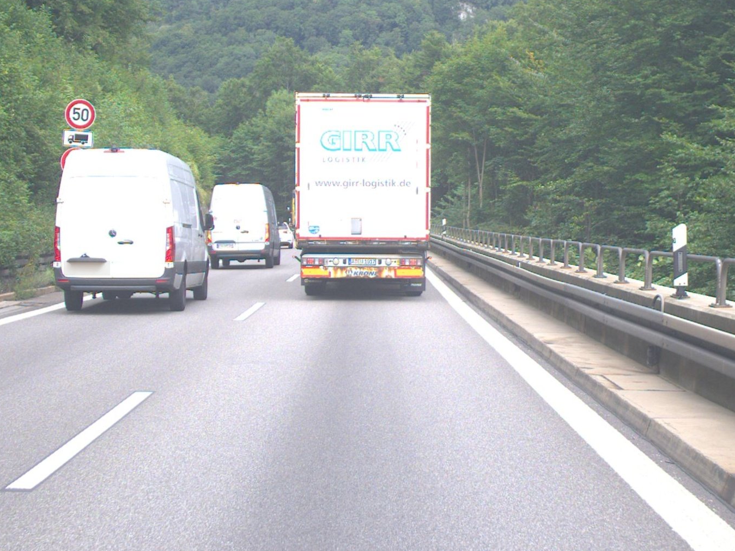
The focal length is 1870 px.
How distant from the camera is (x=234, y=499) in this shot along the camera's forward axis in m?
10.5

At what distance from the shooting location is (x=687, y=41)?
62051mm

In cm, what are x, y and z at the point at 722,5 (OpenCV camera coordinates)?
(1122, -848, 5874)

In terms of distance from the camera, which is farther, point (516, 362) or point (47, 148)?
point (47, 148)

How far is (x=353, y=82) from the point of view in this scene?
3433 centimetres

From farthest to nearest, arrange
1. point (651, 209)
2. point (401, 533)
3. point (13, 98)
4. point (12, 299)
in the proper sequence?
point (651, 209), point (13, 98), point (12, 299), point (401, 533)

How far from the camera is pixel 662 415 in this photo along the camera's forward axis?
13.7 metres

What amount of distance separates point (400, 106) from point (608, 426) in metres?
20.6

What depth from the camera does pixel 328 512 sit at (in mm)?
9971

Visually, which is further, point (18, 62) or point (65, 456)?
point (18, 62)

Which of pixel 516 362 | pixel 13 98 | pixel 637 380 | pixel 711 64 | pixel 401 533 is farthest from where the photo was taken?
pixel 711 64

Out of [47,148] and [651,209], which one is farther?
[651,209]

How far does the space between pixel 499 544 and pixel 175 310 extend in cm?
1993

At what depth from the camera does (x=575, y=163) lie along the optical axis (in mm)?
73240

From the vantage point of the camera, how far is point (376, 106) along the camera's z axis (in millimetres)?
34341

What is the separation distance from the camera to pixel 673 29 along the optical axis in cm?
5717

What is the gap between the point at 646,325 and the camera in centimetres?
1840

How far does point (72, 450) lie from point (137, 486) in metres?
1.75

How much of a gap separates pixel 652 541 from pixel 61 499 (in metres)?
3.34

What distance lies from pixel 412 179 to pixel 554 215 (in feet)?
134

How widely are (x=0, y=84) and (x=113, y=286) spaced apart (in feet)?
36.2

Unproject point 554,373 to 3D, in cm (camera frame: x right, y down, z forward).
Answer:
(191, 99, 1900)

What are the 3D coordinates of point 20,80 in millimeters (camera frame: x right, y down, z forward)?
(-8149, -4548, 43946)
